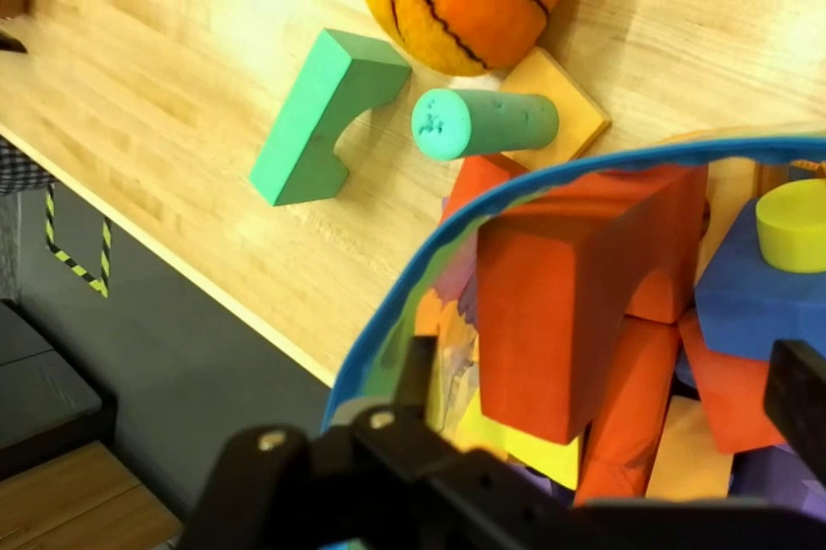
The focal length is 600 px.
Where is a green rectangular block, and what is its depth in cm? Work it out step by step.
Location: (353, 74)
Edges: (280, 204), (373, 38)
Span in the image = sqrt((373 - 280)**2 + (204 - 38)**2) = 190 px
Actual span ~ 15.6 cm
Distance = focal length * actual span / span in the image = 600 * 15.6 / 190 = 49.3 cm
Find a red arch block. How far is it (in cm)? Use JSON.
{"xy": [593, 246], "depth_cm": 19.2}
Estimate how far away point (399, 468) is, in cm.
9.9
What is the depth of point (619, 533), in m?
0.086
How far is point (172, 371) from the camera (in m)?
2.349
